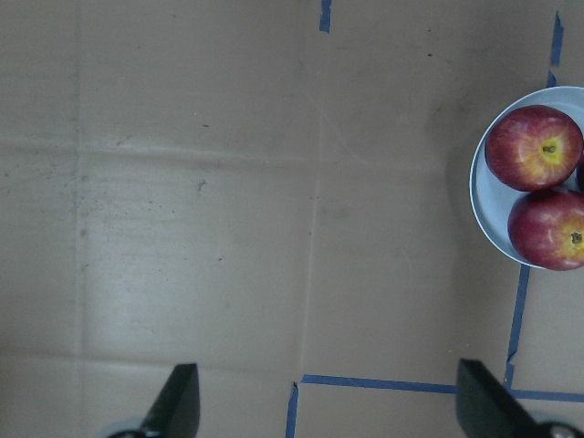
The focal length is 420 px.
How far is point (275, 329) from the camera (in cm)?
46.2
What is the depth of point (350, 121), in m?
0.432
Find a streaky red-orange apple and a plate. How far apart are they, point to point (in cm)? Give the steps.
Streaky red-orange apple: at (534, 146), depth ≈ 36.7 cm
Plate: at (494, 200), depth ≈ 43.4 cm
Difference in the image plane ≈ 4.4 cm
Depth difference = 43.4 − 36.7 = 6.7 cm
Total distance = √(difference in the image plane² + depth difference²) = √(4.4² + 6.7²) = 8.0 cm
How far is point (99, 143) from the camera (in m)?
0.436
